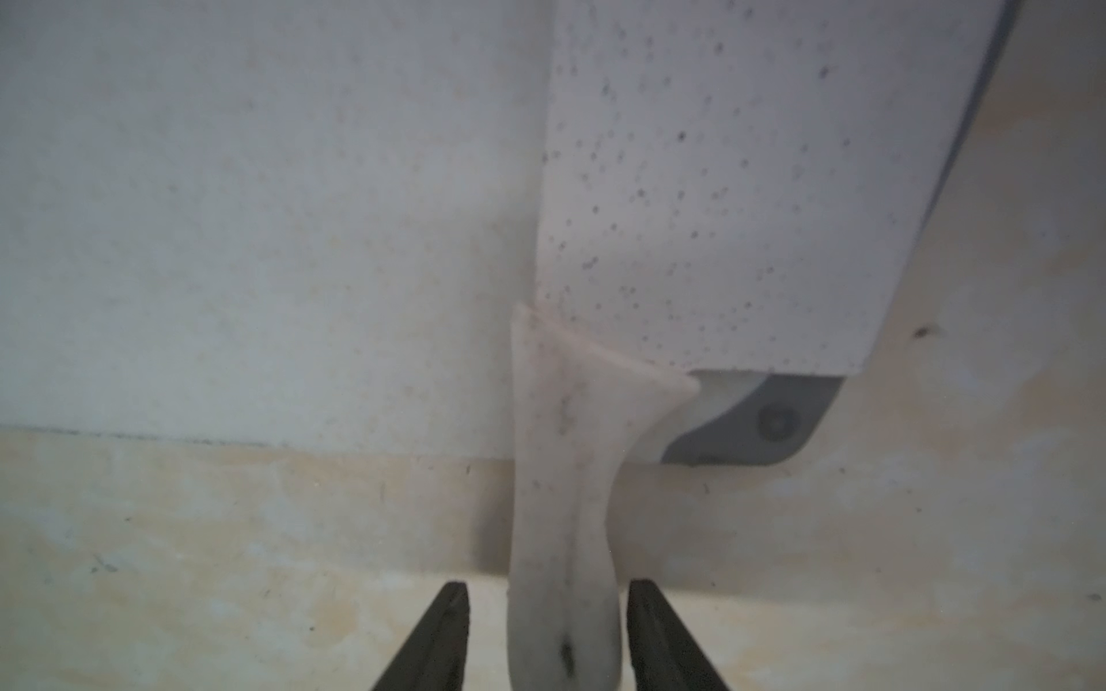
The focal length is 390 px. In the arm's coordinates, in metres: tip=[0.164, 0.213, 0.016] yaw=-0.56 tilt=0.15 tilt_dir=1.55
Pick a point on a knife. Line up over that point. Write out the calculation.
Knife: pixel (718, 179)
Spot straight below the gripper: (550, 578)
Error right in the image ≈ 0.027 m
Error up in the image ≈ 0.084 m
Image right, in the arm's axes = (cos(yaw), sin(yaw)) = (cos(-0.56), sin(-0.56)) = (0.847, -0.531)
Image up, in the arm's axes = (-sin(yaw), cos(yaw)) = (0.531, 0.847)
Move = error right * image right + error up * image up = 0.027 * (0.847, -0.531) + 0.084 * (0.531, 0.847) = (0.067, 0.057) m
Goal = tip + move = (0.164, 0.213) + (0.067, 0.057) = (0.231, 0.270) m
Distance to move = sqrt(0.067^2 + 0.057^2) = 0.088 m
Already lined up (within 0.02 m)? 0.088 >= 0.02, so no
